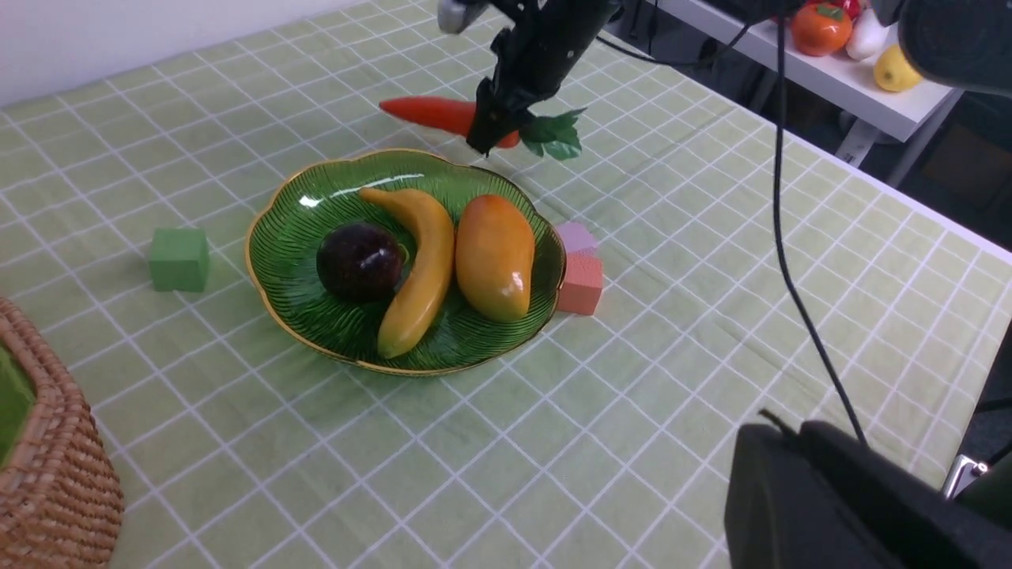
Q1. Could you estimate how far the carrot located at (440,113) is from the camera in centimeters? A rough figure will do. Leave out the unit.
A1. 66

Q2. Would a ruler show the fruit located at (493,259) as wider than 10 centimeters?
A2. no

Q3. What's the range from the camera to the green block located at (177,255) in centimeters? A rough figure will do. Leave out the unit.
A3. 51

